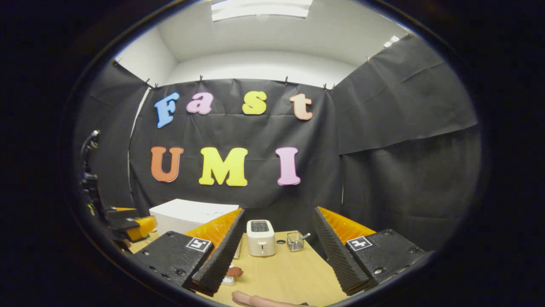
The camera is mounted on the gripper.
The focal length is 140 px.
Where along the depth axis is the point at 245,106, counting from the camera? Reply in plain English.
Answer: The camera is separated from the point at 245,106 by 104.5 cm.
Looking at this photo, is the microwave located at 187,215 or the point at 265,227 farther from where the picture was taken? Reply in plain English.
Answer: Out of the microwave located at 187,215 and the point at 265,227, the one further from the camera is the point at 265,227.
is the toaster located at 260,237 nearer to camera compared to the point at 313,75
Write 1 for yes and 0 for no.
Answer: 1
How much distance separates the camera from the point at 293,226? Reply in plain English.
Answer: The point at 293,226 lies at roughly 92.0 cm from the camera.
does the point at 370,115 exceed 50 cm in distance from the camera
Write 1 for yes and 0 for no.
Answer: 1
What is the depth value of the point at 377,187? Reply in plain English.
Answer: The point at 377,187 sits 63.6 cm from the camera.
